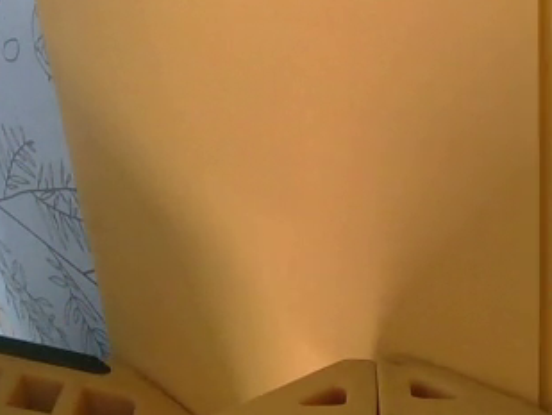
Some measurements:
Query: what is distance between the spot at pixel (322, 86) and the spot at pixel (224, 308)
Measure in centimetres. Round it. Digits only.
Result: 5
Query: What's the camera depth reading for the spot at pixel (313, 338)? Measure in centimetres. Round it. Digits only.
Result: 10
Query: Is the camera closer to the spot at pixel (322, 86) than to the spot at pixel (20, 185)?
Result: Yes
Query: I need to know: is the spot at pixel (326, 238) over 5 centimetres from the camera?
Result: Yes
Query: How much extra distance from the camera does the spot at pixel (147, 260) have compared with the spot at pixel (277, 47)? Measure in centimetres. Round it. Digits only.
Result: 4
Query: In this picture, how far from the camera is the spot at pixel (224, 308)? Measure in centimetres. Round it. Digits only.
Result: 12
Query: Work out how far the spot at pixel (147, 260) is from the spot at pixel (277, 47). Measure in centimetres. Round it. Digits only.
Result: 6
